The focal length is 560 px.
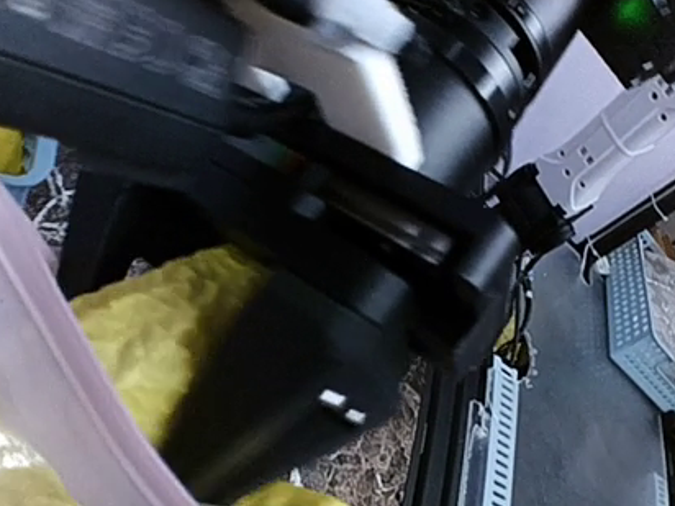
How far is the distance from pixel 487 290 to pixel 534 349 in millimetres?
573

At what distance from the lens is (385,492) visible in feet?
1.300

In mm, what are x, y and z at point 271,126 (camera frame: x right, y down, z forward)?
(-13, -25, 108)

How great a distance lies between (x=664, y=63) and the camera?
0.514ft

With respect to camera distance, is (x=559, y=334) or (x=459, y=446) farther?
(x=559, y=334)

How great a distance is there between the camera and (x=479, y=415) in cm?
50.1

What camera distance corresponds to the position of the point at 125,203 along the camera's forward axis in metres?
0.119

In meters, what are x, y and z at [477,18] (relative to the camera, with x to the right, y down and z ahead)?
(0.035, -0.057, 0.127)

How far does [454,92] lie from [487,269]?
4.9 centimetres

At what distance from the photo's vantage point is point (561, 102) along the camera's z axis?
722mm

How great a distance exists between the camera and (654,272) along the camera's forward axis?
2.627 ft

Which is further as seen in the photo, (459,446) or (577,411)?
(577,411)

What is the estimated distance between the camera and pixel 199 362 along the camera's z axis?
0.343 ft

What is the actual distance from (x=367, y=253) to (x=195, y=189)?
37 mm

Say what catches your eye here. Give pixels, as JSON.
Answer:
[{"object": "pink zipper", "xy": [30, 329]}]

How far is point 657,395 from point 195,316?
2.791ft

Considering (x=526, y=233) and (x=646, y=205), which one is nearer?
(x=526, y=233)

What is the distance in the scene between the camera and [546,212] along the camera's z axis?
0.532 metres
